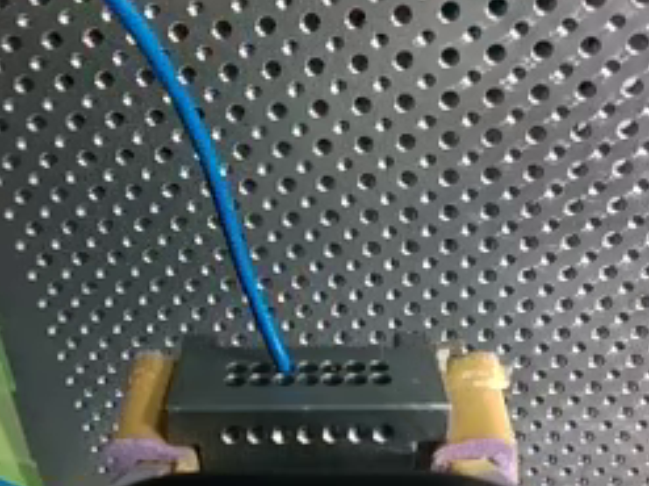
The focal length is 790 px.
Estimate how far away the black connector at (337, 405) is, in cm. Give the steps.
True span ≈ 4.0 cm
Opposite edges: (166, 405), (445, 405)
Span in pixels = 445 - 166 = 279 px
Distance = focal length * true span / span in pixels = 790 * 4.0 / 279 = 11.3 cm
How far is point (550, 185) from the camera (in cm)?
38.6
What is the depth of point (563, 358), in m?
0.447
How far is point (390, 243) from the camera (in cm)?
41.2
